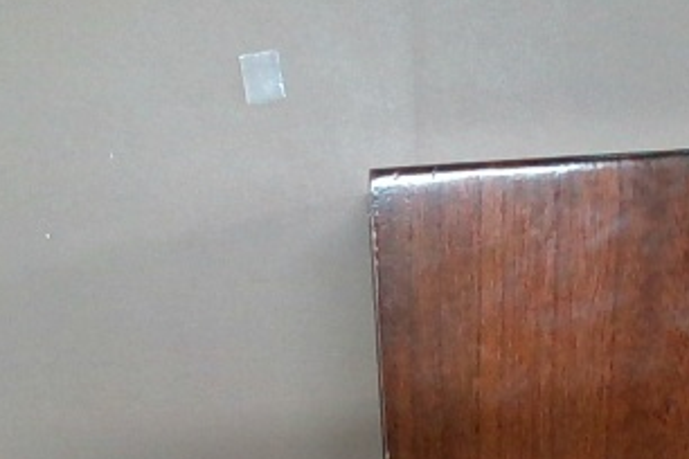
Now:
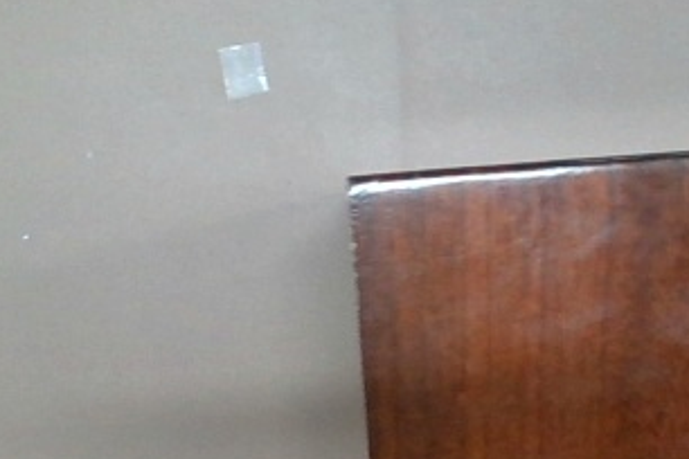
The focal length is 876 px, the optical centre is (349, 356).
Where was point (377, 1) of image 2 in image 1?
[392, 11]
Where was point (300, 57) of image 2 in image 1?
[318, 64]
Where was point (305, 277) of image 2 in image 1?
[319, 278]
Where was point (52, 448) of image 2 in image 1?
[69, 442]
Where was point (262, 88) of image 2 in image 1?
[280, 94]
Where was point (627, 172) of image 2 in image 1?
[636, 168]
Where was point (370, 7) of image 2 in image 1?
[386, 17]
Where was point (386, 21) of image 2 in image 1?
[401, 30]
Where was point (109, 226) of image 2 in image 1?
[129, 225]
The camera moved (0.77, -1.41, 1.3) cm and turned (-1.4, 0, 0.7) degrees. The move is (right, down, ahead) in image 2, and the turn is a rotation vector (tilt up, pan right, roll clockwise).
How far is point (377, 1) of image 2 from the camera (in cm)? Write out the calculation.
Same point in image 1: (392, 11)
Lens distortion: small
Without the rotation = (392, 11) rotated by (1.4, 0, -0.7) degrees = (388, -14)
Shift in y = -14 - 1 = -15 px
Pixels from centre = -14 - 356 = -370 px
Depth = (focal length × move down - pixels from centre × move ahead) / shift = (876 × (-1.41) - (-370) × 1.3) / (-15) = (-1235.16 - (-481)) / (-15) = -754.16 / (-15) = 50.3 cm
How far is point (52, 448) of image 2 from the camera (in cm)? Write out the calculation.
Same point in image 1: (69, 442)
Lens distortion: small
Without the rotation = (69, 442) rotated by (1.4, 0, -0.7) degrees = (71, 424)
Shift in y = 424 - 448 = -24 px
Pixels from centre = 424 - 356 = 68 px
Depth = (focal length × move down - pixels from centre × move ahead) / shift = (876 × (-1.41) - 68 × 1.3) / (-24) = (-1235.16 - 88.4) / (-24) = -1323.56 / (-24) = 55.1 cm
